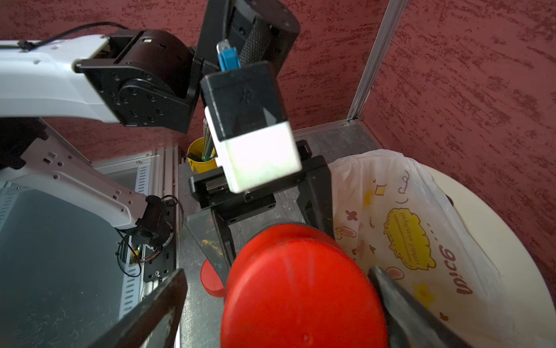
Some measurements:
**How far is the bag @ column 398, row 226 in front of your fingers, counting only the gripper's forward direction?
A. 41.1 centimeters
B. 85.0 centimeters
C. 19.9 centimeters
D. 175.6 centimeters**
C. 19.9 centimeters

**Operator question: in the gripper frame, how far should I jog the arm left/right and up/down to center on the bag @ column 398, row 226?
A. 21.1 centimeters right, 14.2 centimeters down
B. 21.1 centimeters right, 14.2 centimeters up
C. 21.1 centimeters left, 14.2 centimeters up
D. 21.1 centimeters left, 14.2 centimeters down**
A. 21.1 centimeters right, 14.2 centimeters down

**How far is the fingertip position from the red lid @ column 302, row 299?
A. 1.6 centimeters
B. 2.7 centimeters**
B. 2.7 centimeters

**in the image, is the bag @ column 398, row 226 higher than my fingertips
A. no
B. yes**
B. yes

